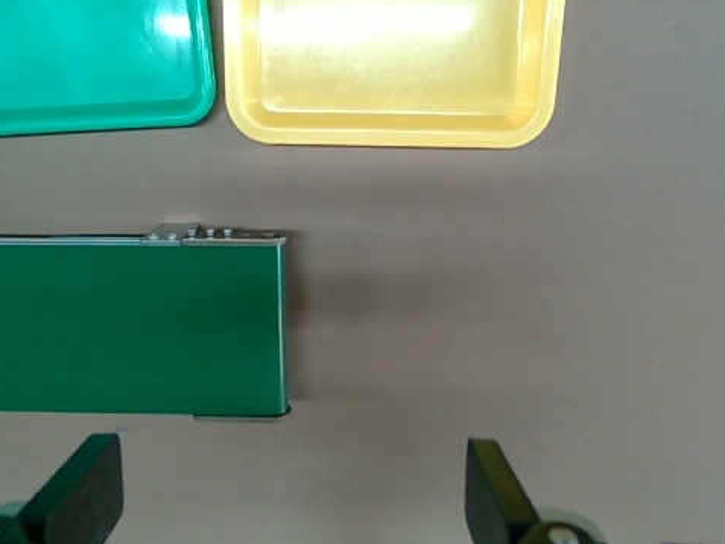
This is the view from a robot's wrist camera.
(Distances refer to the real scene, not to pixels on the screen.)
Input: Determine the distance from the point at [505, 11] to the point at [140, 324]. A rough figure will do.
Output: 0.39 metres
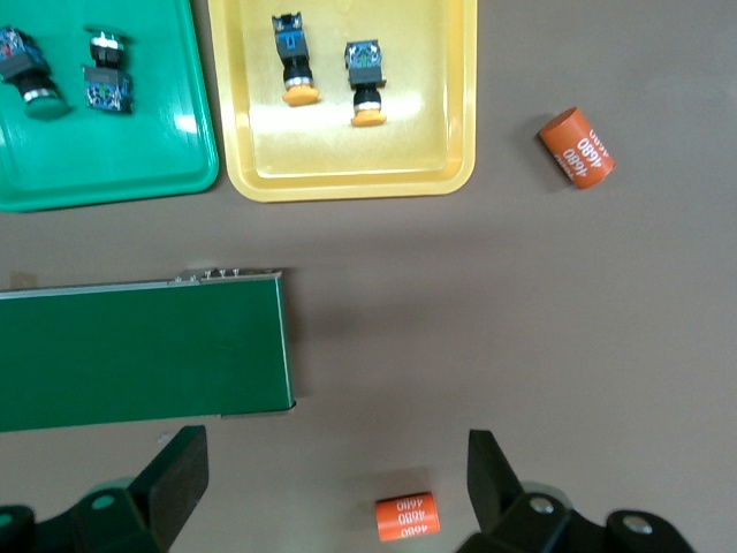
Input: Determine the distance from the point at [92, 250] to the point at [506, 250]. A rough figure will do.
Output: 0.48 metres
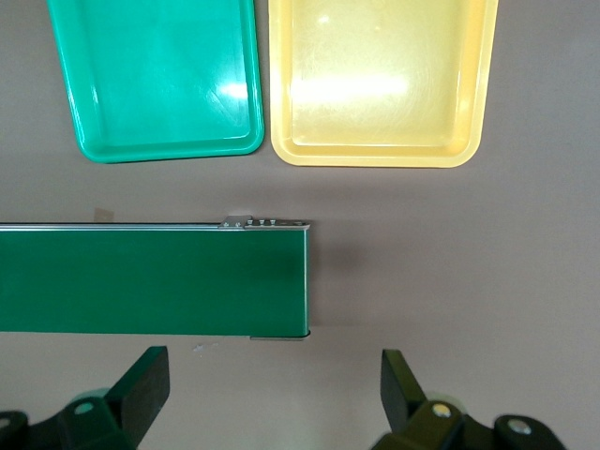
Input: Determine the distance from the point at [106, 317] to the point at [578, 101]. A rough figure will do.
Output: 0.69 metres
